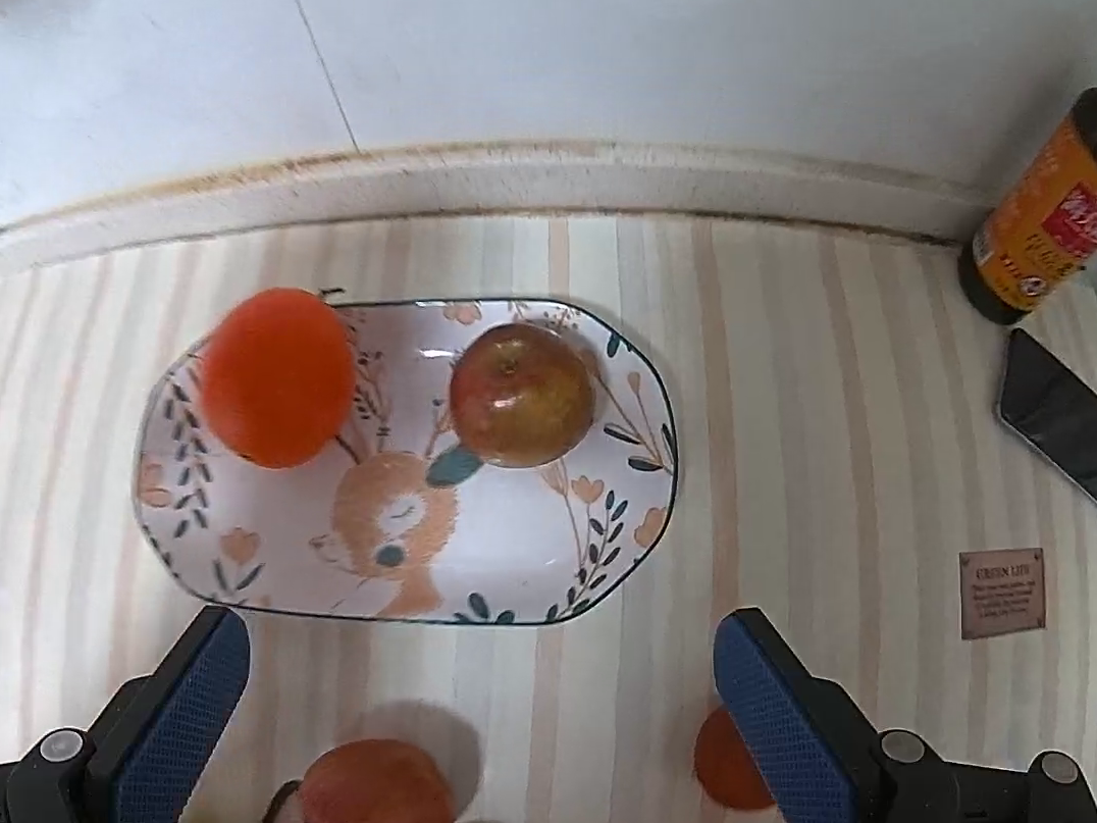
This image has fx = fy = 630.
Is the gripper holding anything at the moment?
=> No, nothing between its jaws
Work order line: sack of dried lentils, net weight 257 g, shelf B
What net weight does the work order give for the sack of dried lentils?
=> The work order gives a net weight of 257 g.
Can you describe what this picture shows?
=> An open gripper with blue pads is above a striped surface with a patterned dish holding two round fruit-like items, with more round items near the gripper and an orange container at the right.
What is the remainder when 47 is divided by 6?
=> The remainder is 5.
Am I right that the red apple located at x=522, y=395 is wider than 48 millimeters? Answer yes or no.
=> Yes.
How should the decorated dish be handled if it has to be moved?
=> Keep it level and lift it gently so the round items on it don't roll off.
